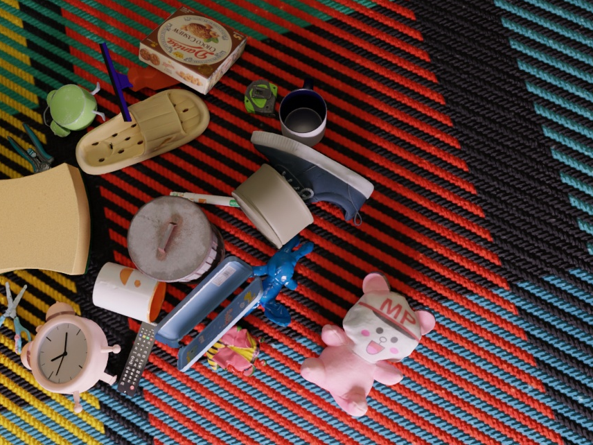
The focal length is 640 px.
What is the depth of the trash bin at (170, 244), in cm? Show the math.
Edge pixels: (126, 238), (222, 239)
Physical size ≈ 15.6 cm
Apparent size = √((222 - 126)² + (239 - 238)²) = 96 px
Distance = focal length × physical size / apparent size = 640 × 15.6 / 96 = 104.0 cm
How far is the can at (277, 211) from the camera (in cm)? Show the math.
Edge pixels: (248, 177), (297, 234)
Physical size ≈ 12.5 cm
Apparent size = √((297 - 248)² + (234 - 177)²) = 75 px
Distance = focal length × physical size / apparent size = 640 × 12.5 / 75 = 106.7 cm
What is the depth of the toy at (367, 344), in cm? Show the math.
Edge pixels: (425, 310), (343, 411)
Physical size ≈ 21.0 cm
Apparent size = √((425 - 343)² + (411 - 310)²) = 130 px
Distance = focal length × physical size / apparent size = 640 × 21.0 / 130 = 103.4 cm
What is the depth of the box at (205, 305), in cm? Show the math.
Edge pixels: (167, 344), (251, 266)
Physical size ≈ 18.9 cm
Apparent size = √((251 - 167)² + (344 - 266)²) = 115 px
Distance = focal length × physical size / apparent size = 640 × 18.9 / 115 = 105.2 cm
